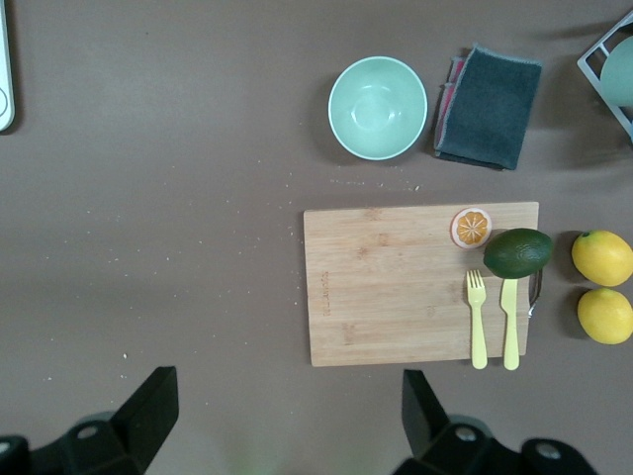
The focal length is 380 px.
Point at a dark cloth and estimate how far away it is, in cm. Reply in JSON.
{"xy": [491, 106], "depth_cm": 49.5}
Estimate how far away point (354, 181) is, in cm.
53.3
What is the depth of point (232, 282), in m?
0.563
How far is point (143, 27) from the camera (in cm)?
48.8
